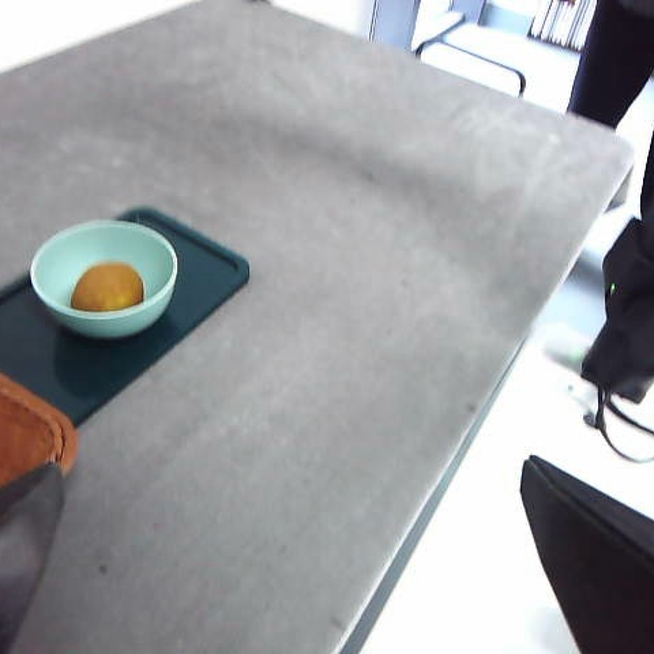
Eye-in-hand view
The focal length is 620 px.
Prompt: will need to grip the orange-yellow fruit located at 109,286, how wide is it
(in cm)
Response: Somewhere near 5.7cm.

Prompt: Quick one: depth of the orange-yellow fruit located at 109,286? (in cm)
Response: About 53.1cm from the camera.

